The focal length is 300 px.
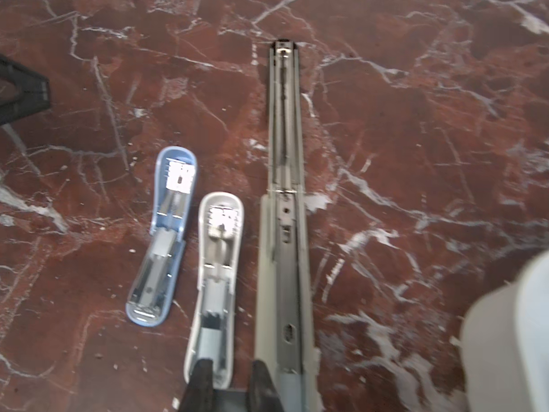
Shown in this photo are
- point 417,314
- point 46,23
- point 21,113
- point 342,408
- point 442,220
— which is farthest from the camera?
point 46,23

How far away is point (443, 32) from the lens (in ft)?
1.085

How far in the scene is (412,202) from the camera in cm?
24.9

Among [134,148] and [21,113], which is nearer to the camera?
[21,113]

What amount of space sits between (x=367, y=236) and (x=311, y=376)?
0.103 metres

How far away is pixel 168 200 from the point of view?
203mm

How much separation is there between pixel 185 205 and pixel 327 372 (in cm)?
13.4

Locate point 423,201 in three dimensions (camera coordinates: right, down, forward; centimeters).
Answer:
(10.9, -0.4, 25.0)

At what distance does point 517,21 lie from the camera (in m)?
0.344

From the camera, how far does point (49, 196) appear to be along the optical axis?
0.726 ft

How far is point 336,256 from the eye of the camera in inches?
8.88

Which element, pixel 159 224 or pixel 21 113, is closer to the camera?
pixel 21 113

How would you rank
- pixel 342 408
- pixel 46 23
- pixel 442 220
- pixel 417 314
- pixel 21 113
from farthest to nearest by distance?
pixel 46 23, pixel 442 220, pixel 417 314, pixel 342 408, pixel 21 113

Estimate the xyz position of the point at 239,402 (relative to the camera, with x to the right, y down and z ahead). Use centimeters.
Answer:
(-1.0, 5.2, 8.7)

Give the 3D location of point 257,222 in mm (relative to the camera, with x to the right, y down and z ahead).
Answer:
(-15, 11, 230)

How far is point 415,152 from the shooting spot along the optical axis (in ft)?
0.880

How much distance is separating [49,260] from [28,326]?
0.140ft

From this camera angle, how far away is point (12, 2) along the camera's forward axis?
0.314m

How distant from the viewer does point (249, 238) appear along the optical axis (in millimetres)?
223

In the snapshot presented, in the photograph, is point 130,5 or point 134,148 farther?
point 130,5

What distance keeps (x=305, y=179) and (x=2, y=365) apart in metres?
0.242

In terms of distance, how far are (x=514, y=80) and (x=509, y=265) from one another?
17.0cm

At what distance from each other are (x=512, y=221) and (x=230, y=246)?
0.671 ft
